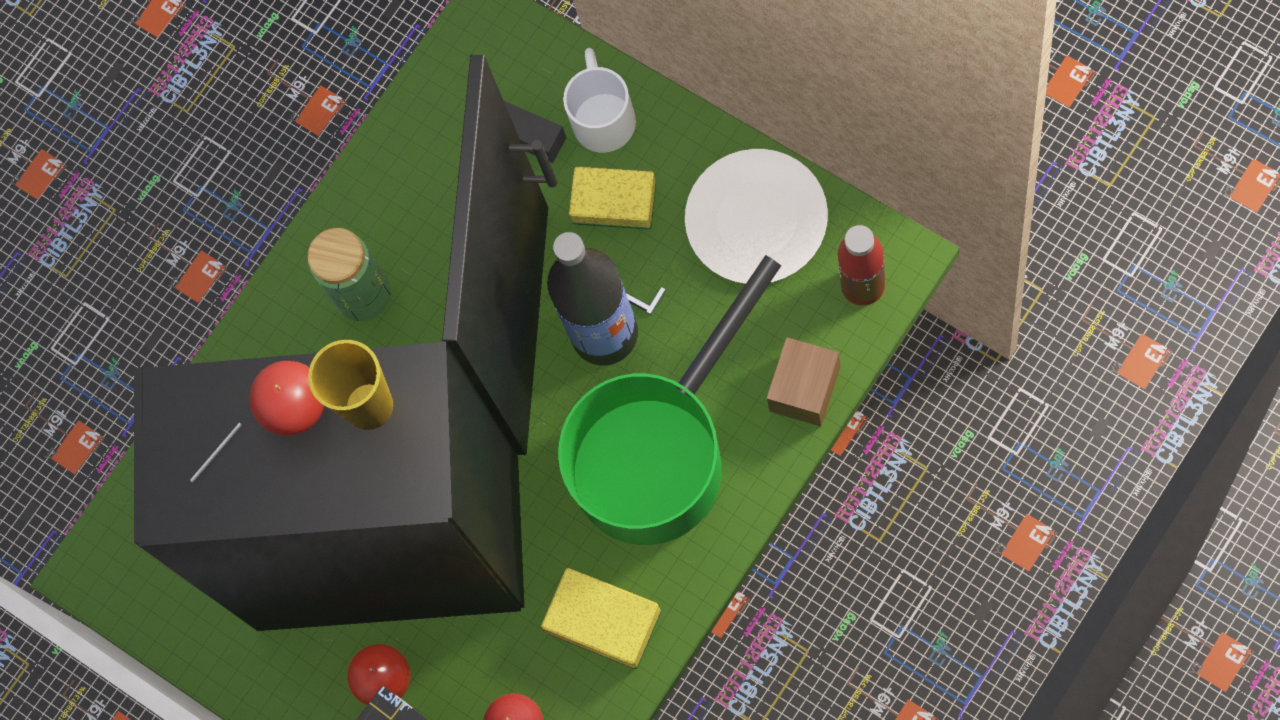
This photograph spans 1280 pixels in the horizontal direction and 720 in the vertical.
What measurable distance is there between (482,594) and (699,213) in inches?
20.03

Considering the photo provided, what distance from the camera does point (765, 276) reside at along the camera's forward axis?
2742mm

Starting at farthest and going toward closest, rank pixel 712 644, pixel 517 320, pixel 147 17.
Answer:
1. pixel 147 17
2. pixel 712 644
3. pixel 517 320

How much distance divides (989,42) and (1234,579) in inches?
46.27

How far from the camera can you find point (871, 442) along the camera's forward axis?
364.8cm

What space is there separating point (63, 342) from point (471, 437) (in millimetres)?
1477

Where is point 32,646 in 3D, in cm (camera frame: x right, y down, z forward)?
(-87.4, 41.2, 369.7)

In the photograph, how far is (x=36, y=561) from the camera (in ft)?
12.245

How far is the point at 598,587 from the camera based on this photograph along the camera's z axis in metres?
2.752

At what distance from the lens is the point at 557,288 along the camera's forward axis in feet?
8.756

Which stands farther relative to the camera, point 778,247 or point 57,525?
point 57,525

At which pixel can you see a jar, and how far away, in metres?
[349,274], 2.767 metres

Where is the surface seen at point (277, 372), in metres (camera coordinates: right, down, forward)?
(-0.333, 0.011, 2.362)

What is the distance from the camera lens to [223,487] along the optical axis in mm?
2401

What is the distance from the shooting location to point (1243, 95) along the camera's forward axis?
3733 mm

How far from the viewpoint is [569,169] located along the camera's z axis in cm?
293.0

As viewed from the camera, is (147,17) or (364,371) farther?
(147,17)

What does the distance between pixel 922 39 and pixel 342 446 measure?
807mm
